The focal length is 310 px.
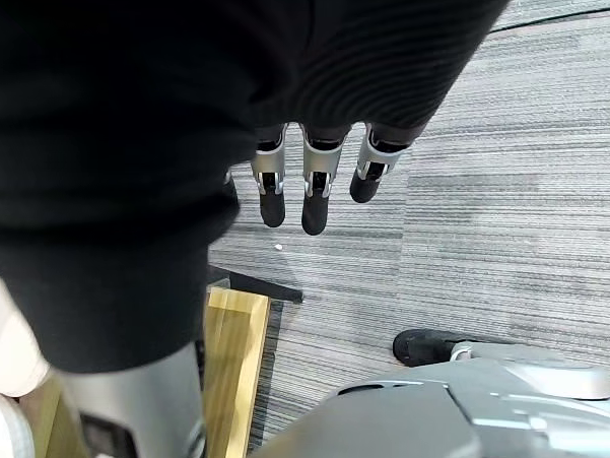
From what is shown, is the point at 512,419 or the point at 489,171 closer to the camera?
the point at 512,419

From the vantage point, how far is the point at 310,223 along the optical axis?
202 millimetres

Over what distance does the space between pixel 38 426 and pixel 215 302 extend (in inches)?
13.49

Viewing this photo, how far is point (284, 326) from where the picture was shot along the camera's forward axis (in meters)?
0.596

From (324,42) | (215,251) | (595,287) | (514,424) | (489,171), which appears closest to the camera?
(324,42)

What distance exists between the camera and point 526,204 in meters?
0.510

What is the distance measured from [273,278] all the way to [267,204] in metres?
0.482

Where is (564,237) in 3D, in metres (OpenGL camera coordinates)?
(0.399, -0.013, -0.480)

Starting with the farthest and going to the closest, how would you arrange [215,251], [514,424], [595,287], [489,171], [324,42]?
[215,251] > [489,171] > [595,287] > [514,424] > [324,42]

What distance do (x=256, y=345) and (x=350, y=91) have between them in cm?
50.3

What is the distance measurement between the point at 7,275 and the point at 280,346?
0.593 metres

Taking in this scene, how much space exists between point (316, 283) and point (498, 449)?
0.515 meters

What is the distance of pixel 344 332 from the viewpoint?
0.553 metres

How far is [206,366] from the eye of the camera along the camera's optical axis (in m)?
0.504

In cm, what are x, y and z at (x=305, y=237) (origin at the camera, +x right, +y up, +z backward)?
(-0.1, -1.8, -63.1)

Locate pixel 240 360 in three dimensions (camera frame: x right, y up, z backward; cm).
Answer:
(-11.0, -22.1, -50.3)

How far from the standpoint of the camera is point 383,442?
7.4 cm

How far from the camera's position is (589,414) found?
0.129 metres

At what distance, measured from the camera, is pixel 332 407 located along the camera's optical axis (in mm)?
92

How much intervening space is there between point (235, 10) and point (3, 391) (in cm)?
24.0

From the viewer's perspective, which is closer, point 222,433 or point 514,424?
point 514,424

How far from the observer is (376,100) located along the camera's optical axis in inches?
2.97

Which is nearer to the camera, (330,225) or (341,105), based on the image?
(341,105)
